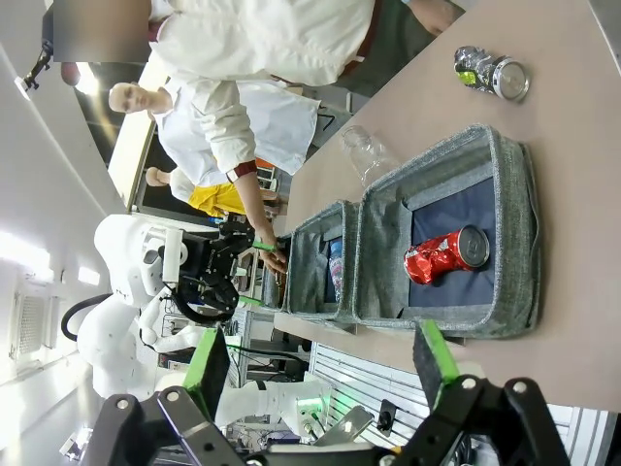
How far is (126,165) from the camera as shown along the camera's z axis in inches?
176.83

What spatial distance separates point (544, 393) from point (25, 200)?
3156 mm

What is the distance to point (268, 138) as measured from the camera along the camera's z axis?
1497mm

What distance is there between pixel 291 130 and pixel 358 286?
3.573 ft

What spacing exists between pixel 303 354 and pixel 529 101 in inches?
88.32

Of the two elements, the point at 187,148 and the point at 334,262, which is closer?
the point at 334,262

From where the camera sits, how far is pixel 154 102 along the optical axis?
1.372 meters

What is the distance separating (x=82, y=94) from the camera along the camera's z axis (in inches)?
114.18

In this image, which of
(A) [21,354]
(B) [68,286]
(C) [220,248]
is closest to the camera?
(C) [220,248]

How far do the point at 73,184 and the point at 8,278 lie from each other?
4.836 feet

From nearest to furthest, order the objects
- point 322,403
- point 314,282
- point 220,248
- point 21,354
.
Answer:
point 220,248
point 314,282
point 322,403
point 21,354

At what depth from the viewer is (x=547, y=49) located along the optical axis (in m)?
0.328

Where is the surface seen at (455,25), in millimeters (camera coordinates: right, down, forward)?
(263, -390, 520)

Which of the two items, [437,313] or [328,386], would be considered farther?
[328,386]

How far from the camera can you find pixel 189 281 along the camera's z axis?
21.78 inches

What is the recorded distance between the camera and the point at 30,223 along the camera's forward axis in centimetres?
224.8

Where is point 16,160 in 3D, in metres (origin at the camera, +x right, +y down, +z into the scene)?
(-2.190, -0.588, 1.901)

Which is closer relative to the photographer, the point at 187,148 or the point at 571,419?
the point at 571,419

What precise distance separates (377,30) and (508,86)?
462 millimetres

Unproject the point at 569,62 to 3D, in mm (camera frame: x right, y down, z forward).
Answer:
(306, -210, 297)

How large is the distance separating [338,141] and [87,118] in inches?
140.46

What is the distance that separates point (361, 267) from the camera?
56.2cm

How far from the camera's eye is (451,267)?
0.433m
